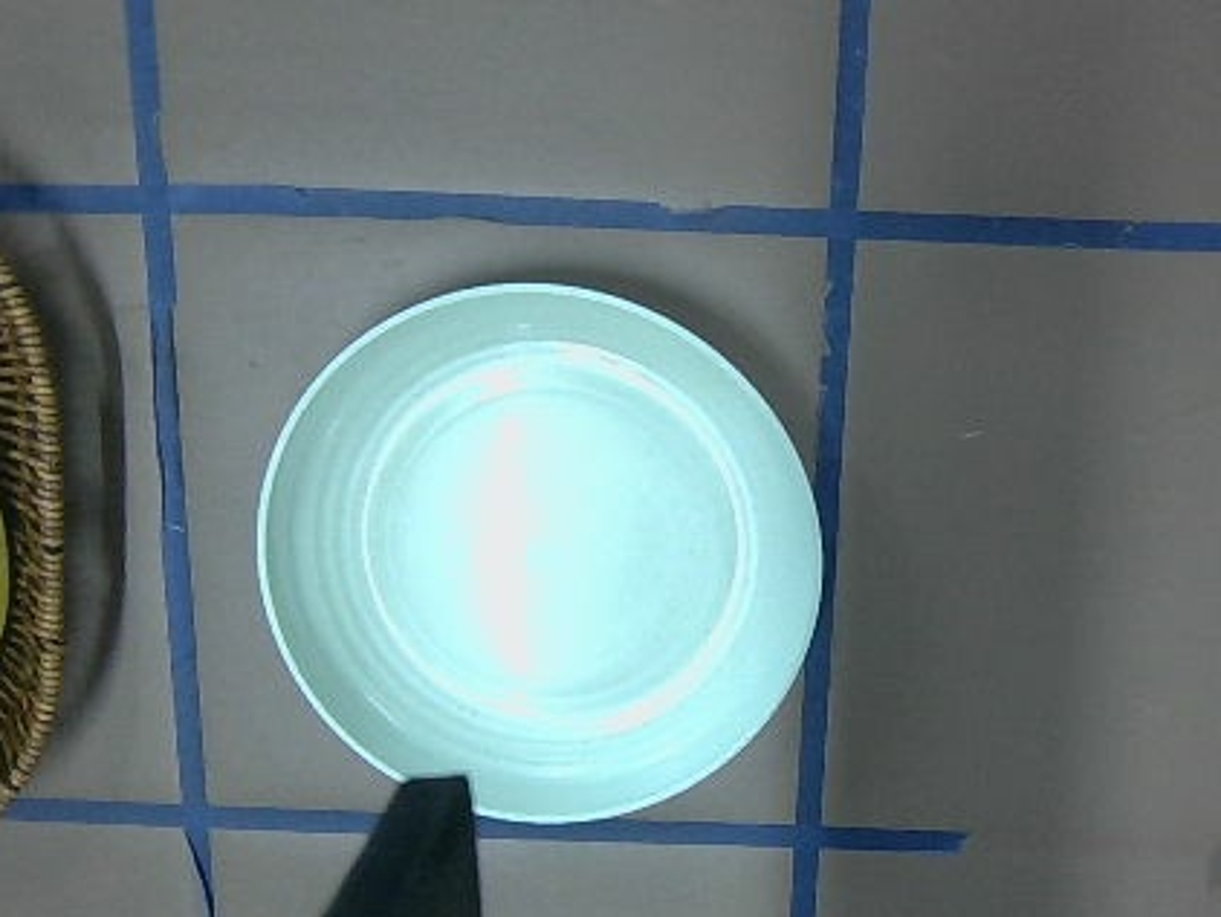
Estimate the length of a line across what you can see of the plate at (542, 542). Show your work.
True size ~ 19.8 cm
Edge pixels: (275, 446), (803, 654)
Size in pixels = sqrt((803 - 275)**2 + (654 - 446)**2) = 567 px
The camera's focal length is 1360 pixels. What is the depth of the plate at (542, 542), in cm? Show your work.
Distance = focal length * true size / size in pixels = 1360 * 19.8 / 567 = 47.5 cm
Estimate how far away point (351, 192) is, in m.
0.47
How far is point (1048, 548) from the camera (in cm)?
50.0
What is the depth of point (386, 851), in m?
0.12
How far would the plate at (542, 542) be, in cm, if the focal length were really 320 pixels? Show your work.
Distance = focal length * true size / size in pixels = 320 * 19.8 / 567 = 11.2 cm
